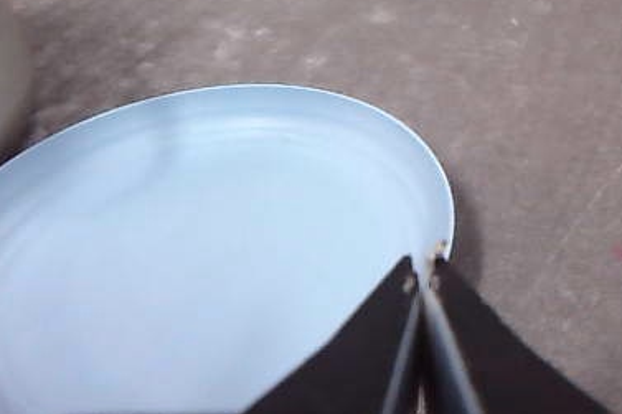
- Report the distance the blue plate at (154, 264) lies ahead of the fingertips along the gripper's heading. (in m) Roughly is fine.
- Looks like 0.14 metres.
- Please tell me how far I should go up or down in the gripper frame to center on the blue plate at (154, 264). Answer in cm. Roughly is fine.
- Shift 9 centimetres down.
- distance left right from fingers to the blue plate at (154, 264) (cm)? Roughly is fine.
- It's 11 centimetres to the left.
